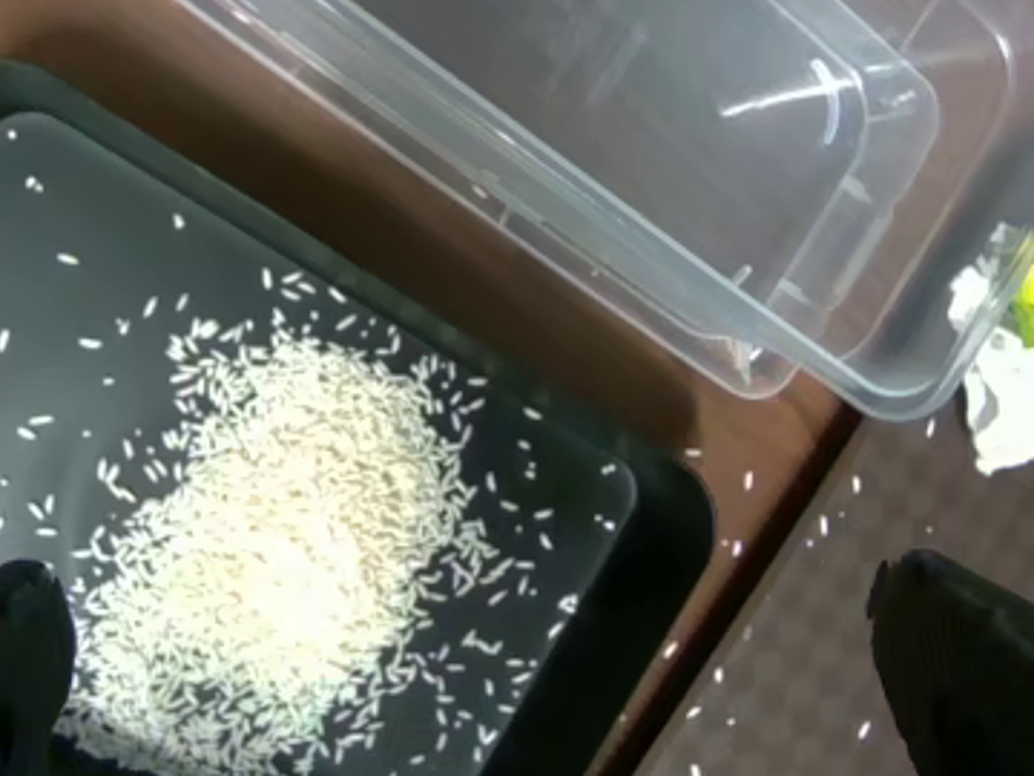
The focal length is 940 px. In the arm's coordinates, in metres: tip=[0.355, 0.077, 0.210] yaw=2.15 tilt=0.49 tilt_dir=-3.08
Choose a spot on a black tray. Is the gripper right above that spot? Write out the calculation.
Black tray: pixel (12, 179)
Where the gripper would land: (288, 359)
Error right in the image ≈ -0.082 m
Error up in the image ≈ 0.056 m
Image right, in the arm's axes = (cos(yaw), sin(yaw)) = (cos(2.15), sin(2.15)) = (-0.547, 0.837)
Image up, in the arm's axes = (-sin(yaw), cos(yaw)) = (-0.837, -0.547)
Move = error right × image right + error up × image up = -0.082 × (-0.547, 0.837) + 0.056 × (-0.837, -0.547) = (-0.002, -0.099) m
New position = tip + move = (0.355, 0.077) + (-0.002, -0.099) = (0.353, -0.022) m
Length of the move = √((-0.002)² + (-0.099)²) = 0.099 m
Lined up (within 0.02 m)? 0.099 ≥ 0.02, so no
